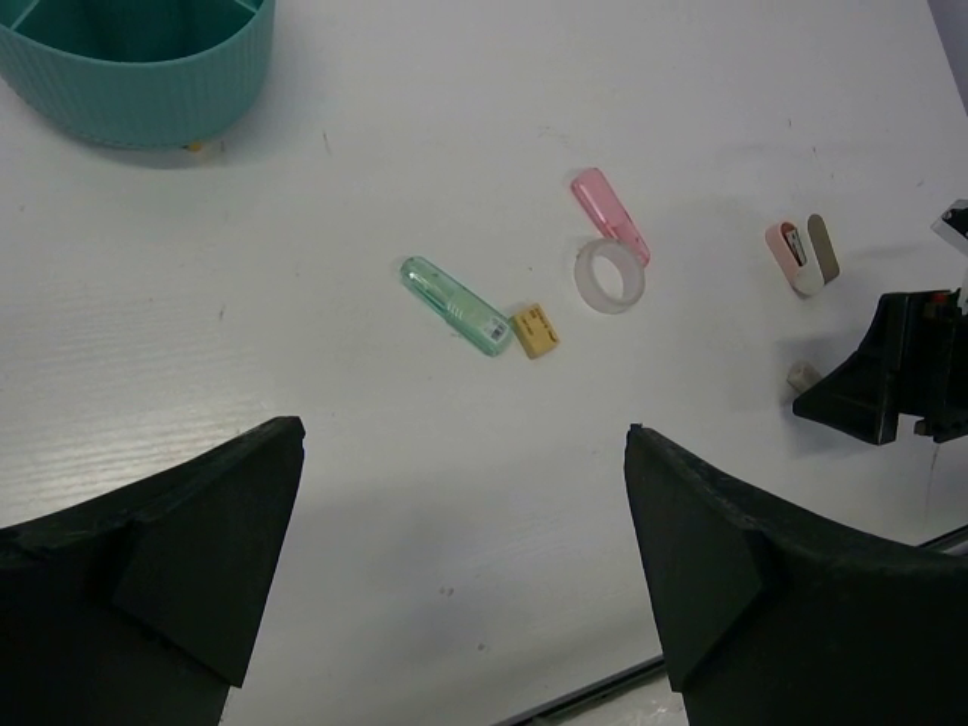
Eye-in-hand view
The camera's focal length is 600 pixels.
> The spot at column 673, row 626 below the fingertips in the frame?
Yes.
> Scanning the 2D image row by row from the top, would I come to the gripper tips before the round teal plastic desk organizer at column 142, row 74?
No.
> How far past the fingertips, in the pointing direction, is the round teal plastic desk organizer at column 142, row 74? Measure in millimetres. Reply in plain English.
Along the tool axis, the round teal plastic desk organizer sits beyond the tool tip by 191 millimetres.
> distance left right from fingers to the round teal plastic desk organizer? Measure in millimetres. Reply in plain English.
In the left-right direction, the round teal plastic desk organizer is displaced from the claw by 152 millimetres left.
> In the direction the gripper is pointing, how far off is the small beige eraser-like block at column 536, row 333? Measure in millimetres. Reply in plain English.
Projected onto the approach axis, the distance from the fingertips to the small beige eraser-like block at column 536, row 333 comes to 193 millimetres.
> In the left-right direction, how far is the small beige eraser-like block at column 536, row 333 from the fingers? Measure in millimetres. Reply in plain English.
In the left-right direction, the small beige eraser-like block at column 536, row 333 is displaced from the claw by 40 millimetres right.
